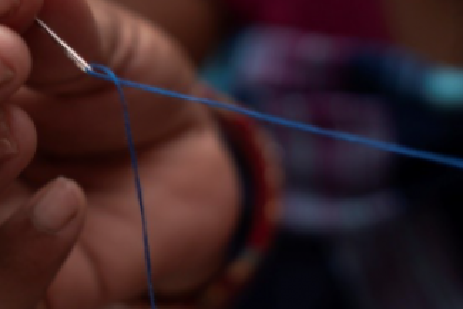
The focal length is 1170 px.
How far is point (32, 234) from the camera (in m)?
0.20
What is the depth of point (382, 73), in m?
0.32
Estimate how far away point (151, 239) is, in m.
0.25
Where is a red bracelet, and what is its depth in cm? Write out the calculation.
Location: (251, 217)
Endpoints: (214, 308), (259, 128)
Apparent size = √((259 − 214)² + (308 − 128)²) = 186 px
Real size ≈ 4.5 cm
Distance from the camera = focal length × real size / apparent size = 1170 × 4.5 / 186 = 28.3 cm
